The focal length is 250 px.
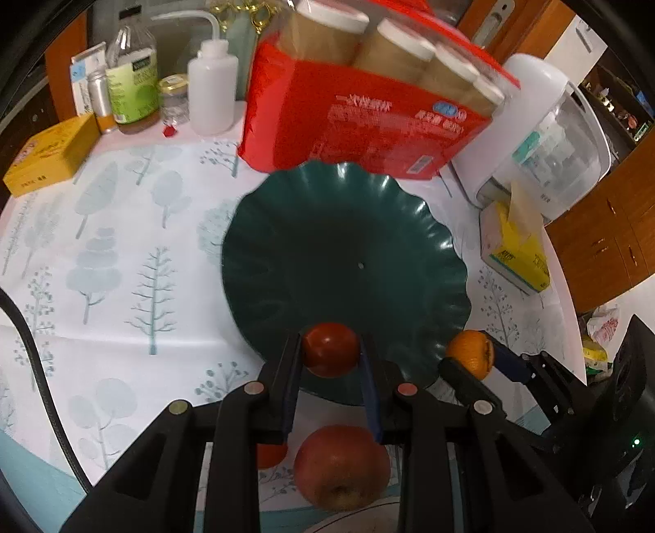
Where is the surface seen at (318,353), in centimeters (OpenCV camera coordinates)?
(-0.3, 3.3, 10.8)

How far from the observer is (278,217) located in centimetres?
22.9

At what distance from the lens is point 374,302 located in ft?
0.748

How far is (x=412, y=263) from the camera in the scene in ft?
0.849

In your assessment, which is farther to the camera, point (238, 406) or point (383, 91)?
point (383, 91)

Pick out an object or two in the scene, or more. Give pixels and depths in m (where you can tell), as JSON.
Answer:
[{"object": "small red fruit", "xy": [329, 349], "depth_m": 0.108}, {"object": "dark green scalloped plate", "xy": [348, 229], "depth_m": 0.252}, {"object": "white appliance", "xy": [544, 135]}, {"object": "large red apple", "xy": [339, 468], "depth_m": 0.117}, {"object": "yellow box", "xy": [49, 156]}]

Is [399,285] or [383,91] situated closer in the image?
[383,91]

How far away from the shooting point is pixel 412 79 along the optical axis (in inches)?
6.43

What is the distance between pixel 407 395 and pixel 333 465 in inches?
3.54

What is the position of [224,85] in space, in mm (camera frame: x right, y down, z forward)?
(-119, -225, 213)

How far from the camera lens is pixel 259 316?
0.597ft

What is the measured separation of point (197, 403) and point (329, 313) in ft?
0.433

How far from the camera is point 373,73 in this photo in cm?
14.9

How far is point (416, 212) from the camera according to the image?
0.277m

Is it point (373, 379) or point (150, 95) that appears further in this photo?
point (150, 95)

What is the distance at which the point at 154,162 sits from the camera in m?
0.229

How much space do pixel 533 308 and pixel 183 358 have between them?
1.582 feet

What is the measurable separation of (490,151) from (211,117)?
0.388 meters
